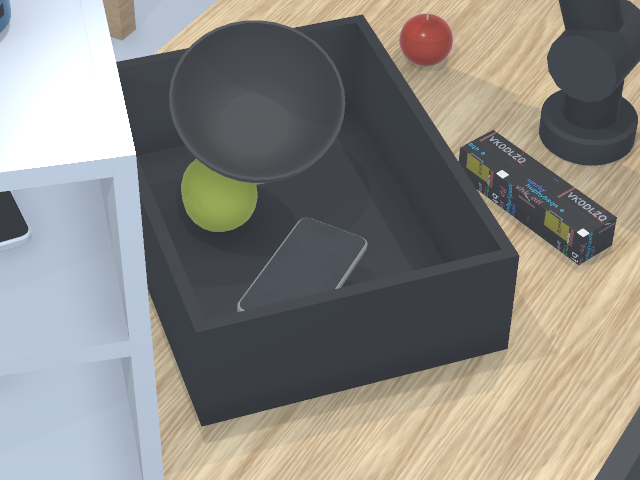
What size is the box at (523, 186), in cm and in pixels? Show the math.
Physical size ≈ 18.4 cm
Opposite edges: (466, 144), (606, 247)
Size in pixels = √((606 − 466)² + (247 − 144)²) = 174 px
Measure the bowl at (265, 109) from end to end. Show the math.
Physical size ≈ 16.6 cm
Opposite edges: (196, 41), (316, 160)
Size in pixels = √((316 − 196)² + (160 − 41)²) = 169 px
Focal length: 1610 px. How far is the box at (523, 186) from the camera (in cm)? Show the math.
Distance from the camera = focal length × physical size ÷ size in pixels = 1610 × 18.4 ÷ 174 = 170.3 cm
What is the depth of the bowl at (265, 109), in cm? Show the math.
Distance from the camera = focal length × physical size ÷ size in pixels = 1610 × 16.6 ÷ 169 = 158.1 cm
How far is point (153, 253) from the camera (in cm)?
149.0
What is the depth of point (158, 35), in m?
3.05
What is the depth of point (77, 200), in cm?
117.1
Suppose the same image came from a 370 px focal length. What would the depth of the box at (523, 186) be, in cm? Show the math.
Distance from the camera = focal length × physical size ÷ size in pixels = 370 × 18.4 ÷ 174 = 39.1 cm
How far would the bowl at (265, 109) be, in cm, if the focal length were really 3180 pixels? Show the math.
Distance from the camera = focal length × physical size ÷ size in pixels = 3180 × 16.6 ÷ 169 = 312.4 cm
